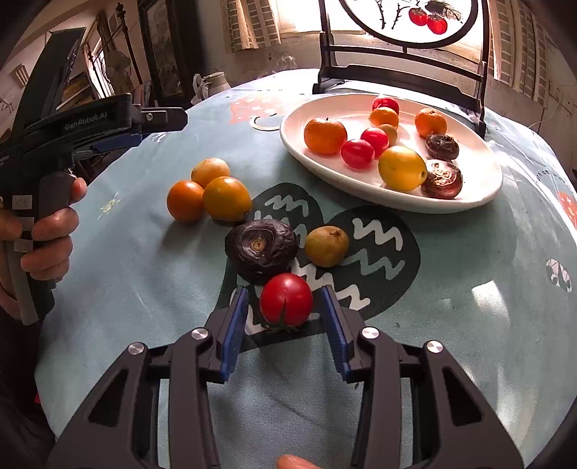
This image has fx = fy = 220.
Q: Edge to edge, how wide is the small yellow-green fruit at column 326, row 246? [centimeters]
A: 2.7 centimeters
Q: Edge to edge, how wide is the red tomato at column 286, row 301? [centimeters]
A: 2.8 centimeters
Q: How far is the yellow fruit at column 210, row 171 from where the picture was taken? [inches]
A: 7.5 inches
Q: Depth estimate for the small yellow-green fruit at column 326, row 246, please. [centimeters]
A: 13.2 centimeters
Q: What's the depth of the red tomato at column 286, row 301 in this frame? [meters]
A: 0.108 meters
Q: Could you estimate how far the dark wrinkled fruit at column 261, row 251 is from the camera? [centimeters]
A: 13.7 centimeters
